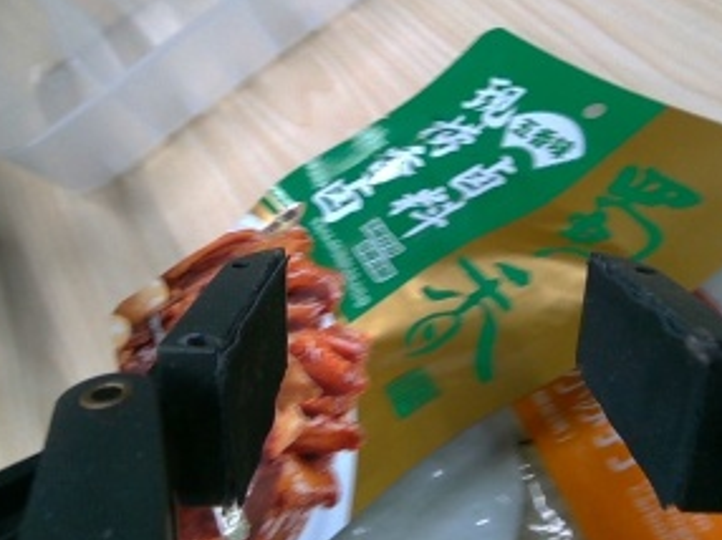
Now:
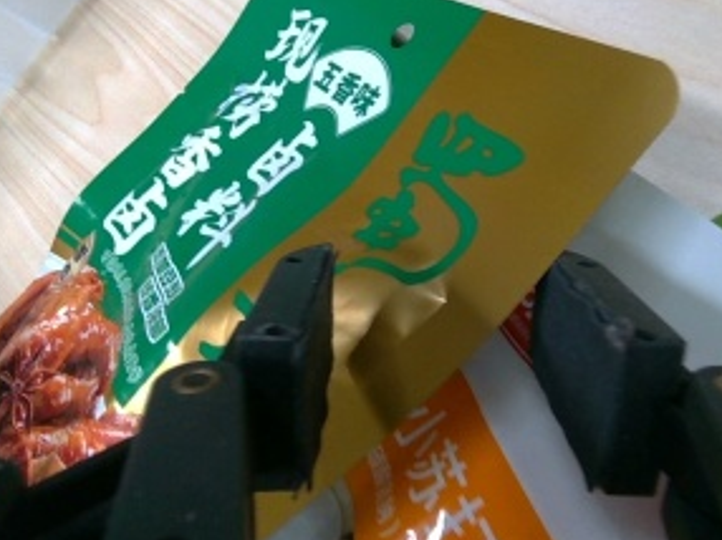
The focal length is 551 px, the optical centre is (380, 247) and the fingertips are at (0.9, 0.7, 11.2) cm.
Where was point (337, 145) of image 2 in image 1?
[535, 174]
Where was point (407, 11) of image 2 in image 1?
[599, 95]
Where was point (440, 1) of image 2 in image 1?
[629, 93]
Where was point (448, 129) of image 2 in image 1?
[636, 176]
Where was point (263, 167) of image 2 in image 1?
[465, 180]
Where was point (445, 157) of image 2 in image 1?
[635, 193]
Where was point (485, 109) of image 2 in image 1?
[669, 168]
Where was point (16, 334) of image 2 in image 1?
[212, 269]
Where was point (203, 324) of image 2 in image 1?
[428, 273]
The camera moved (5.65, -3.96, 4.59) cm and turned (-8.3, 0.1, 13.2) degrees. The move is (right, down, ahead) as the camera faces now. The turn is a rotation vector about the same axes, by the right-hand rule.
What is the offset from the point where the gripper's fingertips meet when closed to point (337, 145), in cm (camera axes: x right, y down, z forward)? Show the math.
Match in image 1: (535, 174)
Lens distortion: small
Without the rotation = (535, 174) rotated by (8.3, -0.1, -13.2) degrees = (509, 56)
Parallax in x = 509 - 337 = 172 px
Pixels from centre = 509 - 380 = 129 px
Depth = (focal length * move right - pixels from centre * move ahead) / parallax = (551 * 5.65 - 129 * 4.59) / 172 = (3113.15 - 592.11) / 172 = 2521.04 / 172 = 14.7 cm
Right of the camera = (x - centre x) * depth / focal length = (337 - 380) * 14.7 / 551 = -1.1 cm
Down from the camera = (y - centre y) * depth / focal length = (145 - 247) * 14.7 / 551 = -2.7 cm
From the fingertips = (right, down, depth) - fingertips = (-1.1, -2.7, 14.7) - (0.9, 0.7, 11.2) = (-2.0, -3.4, 3.5) cm
Between the fingers? no
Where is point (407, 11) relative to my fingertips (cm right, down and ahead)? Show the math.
Match in image 1: (599, 95)
Lens distortion: small
Without the rotation = (599, 95) rotated by (8.3, -0.1, -13.2) degrees = (559, -44)
Parallax in x = 559 - 407 = 152 px
Pixels from centre = 559 - 380 = 179 px
Depth = (focal length * move right - pixels from centre * move ahead) / parallax = (551 * 5.65 - 179 * 4.59) / 152 = (3113.15 - 821.61) / 152 = 2291.54 / 152 = 15.1 cm
Right of the camera = (x - centre x) * depth / focal length = (407 - 380) * 15.1 / 551 = 0.7 cm
Down from the camera = (y - centre y) * depth / focal length = (11 - 247) * 15.1 / 551 = -6.5 cm
From the fingertips = (right, down, depth) - fingertips = (0.7, -6.5, 15.1) - (0.9, 0.7, 11.2) = (-0.2, -7.2, 3.9) cm
Between the fingers? no
